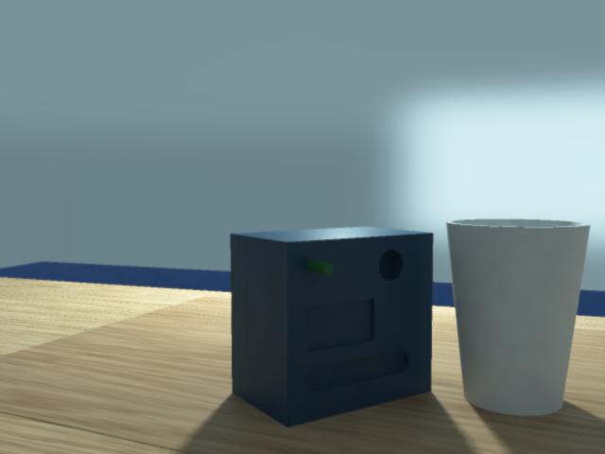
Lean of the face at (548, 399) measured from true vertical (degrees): 7 degrees
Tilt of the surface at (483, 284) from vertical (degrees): 7 degrees
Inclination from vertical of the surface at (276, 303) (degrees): 0 degrees
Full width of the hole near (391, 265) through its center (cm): 2 centimetres
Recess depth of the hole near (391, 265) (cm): 1 centimetre
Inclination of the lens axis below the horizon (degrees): 4 degrees
